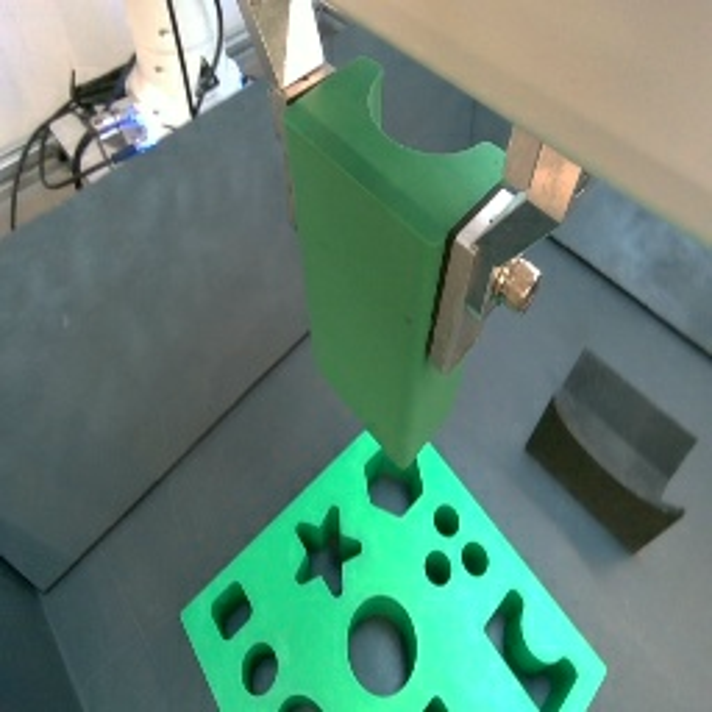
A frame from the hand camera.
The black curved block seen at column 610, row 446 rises 6 cm from the table.
